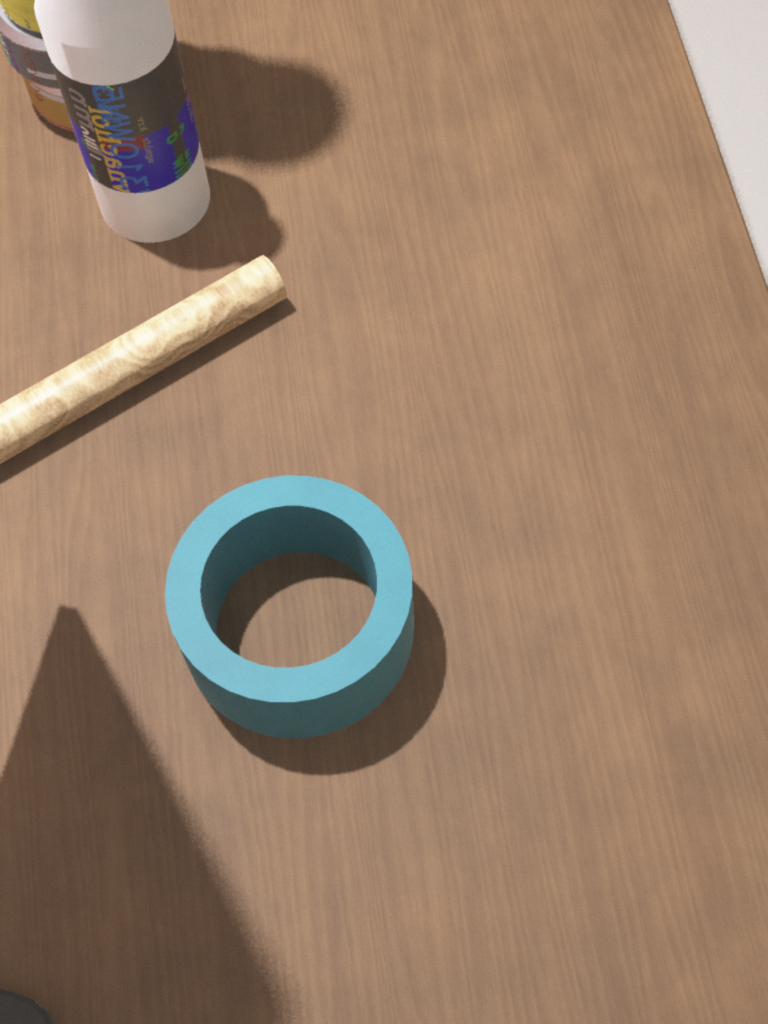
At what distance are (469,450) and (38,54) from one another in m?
0.306

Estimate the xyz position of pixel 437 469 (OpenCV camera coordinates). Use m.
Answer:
(0.026, -0.021, 0.669)

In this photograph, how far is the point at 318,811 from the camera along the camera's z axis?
594 millimetres

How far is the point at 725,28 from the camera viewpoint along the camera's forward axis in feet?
5.514

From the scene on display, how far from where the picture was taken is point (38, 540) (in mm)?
658

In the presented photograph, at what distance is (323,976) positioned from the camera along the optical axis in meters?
0.563

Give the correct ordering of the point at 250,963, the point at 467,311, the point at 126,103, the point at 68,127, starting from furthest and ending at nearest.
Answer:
the point at 68,127
the point at 467,311
the point at 126,103
the point at 250,963

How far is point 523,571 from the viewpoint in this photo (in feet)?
2.108

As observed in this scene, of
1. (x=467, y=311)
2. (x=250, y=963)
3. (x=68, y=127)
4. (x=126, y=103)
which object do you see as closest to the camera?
(x=250, y=963)

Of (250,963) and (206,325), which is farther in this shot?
(206,325)

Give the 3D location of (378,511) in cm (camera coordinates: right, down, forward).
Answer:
(-0.2, 0.0, 60.5)

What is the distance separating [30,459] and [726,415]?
1.123 ft

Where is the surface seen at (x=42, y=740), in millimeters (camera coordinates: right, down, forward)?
(-152, 101, 613)

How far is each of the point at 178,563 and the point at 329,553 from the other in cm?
8.0

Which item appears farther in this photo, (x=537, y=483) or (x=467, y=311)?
(x=467, y=311)

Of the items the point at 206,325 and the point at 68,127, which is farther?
the point at 68,127

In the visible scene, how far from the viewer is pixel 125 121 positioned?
0.656m

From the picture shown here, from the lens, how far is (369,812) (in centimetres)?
59.3

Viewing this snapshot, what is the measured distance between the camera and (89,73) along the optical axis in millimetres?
629

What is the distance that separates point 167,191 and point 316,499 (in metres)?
0.203

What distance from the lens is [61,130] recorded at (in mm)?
775

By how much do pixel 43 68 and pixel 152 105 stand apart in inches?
4.19

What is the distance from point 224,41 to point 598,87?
21.8 centimetres
